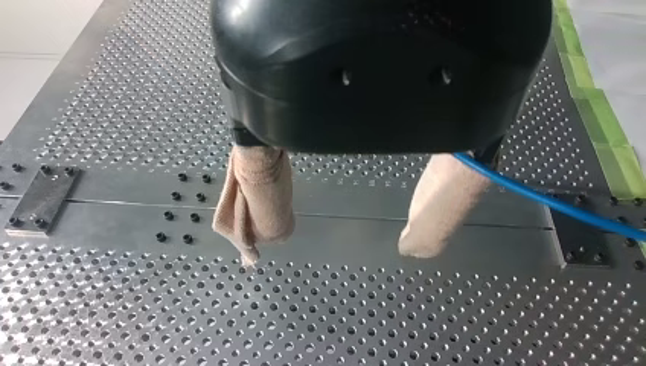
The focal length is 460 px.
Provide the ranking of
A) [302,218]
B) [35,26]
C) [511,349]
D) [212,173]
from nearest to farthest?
1. [511,349]
2. [302,218]
3. [212,173]
4. [35,26]

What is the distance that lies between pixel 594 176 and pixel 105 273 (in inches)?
23.33

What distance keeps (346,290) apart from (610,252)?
11.74 inches

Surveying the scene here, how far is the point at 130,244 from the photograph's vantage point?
0.52 meters

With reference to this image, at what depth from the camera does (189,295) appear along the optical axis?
1.591 ft

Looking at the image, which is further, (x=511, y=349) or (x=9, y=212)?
(x=9, y=212)

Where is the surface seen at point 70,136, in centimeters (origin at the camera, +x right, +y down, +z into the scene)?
(-34.7, -8.2, 62.7)

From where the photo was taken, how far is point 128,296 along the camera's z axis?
1.575 feet

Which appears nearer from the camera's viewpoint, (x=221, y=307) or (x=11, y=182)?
(x=221, y=307)

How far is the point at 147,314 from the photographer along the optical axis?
46.7 centimetres

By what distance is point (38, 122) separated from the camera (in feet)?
2.10

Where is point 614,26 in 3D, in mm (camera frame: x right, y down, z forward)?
(505, -301, 817)

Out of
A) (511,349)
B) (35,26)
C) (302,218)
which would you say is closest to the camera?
(511,349)

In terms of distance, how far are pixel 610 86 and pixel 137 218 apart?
698 millimetres

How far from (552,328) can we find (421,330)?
0.435ft

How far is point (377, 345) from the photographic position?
44.9 centimetres

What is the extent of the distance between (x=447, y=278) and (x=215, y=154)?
1.081ft

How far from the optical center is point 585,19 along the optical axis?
825 mm

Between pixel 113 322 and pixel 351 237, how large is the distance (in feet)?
0.86

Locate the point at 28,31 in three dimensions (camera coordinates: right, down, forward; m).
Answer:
(-0.549, -0.304, 0.846)

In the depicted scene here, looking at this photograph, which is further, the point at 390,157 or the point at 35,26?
the point at 35,26

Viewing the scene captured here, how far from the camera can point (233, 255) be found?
511 mm

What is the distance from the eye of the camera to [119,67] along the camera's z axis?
2.367 feet
